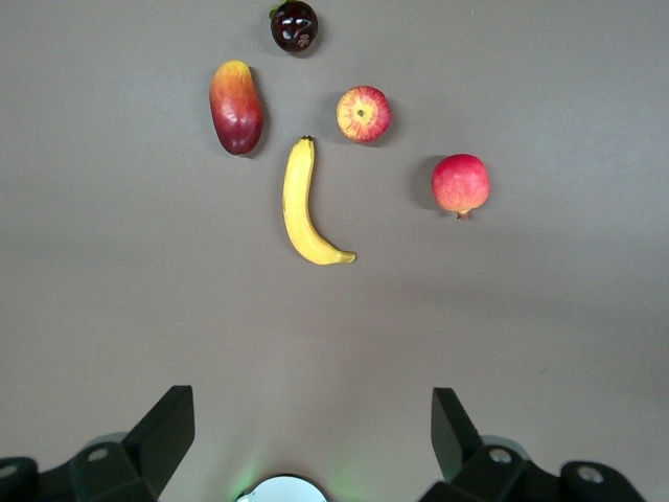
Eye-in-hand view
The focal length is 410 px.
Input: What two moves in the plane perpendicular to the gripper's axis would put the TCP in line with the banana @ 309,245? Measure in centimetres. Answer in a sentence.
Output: Move the gripper 3.1 cm to the left and 4.0 cm up.
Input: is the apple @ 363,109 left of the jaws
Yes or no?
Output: No.
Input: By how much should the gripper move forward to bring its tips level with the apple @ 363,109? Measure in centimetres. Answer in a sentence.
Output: Moving straight along its axis, the tool tip reaches the level of the apple @ 363,109 after 36.7 cm.
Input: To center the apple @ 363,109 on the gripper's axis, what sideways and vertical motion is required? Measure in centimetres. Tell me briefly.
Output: Go 4.2 cm to the right and 21.6 cm up.
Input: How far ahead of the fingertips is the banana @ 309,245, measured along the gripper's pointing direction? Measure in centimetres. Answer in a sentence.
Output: Counting only the direction the gripper points, the banana @ 309,245 is ahead of the jaw tips by 42.5 cm.
